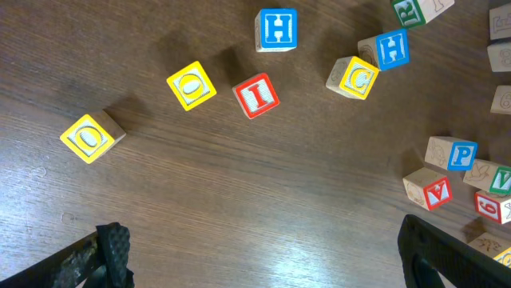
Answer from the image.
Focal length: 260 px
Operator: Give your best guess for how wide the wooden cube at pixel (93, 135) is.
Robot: 3.8 centimetres
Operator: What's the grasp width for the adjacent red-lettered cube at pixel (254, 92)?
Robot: 3.1 centimetres
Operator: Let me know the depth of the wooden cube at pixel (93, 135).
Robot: 20.8 centimetres
